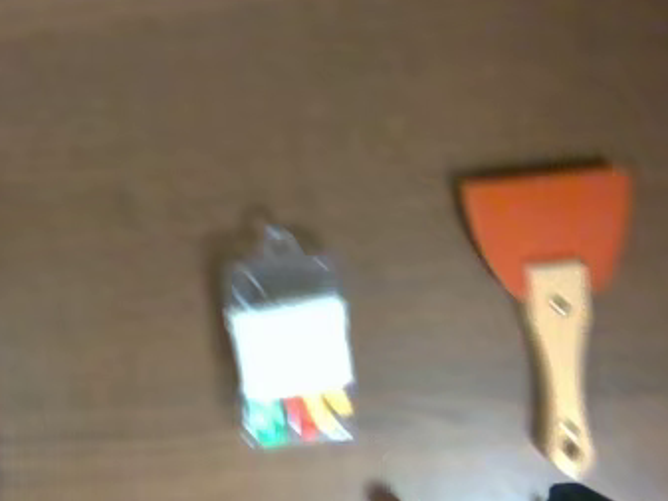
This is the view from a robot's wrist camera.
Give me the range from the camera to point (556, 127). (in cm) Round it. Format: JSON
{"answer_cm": 43}
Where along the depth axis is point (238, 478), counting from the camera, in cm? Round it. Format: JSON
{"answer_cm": 39}
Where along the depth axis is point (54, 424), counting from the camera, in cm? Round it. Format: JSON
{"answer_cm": 38}
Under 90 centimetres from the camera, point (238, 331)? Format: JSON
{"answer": true}
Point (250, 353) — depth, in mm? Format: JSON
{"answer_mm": 361}
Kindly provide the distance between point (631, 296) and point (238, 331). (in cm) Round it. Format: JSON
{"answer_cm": 25}
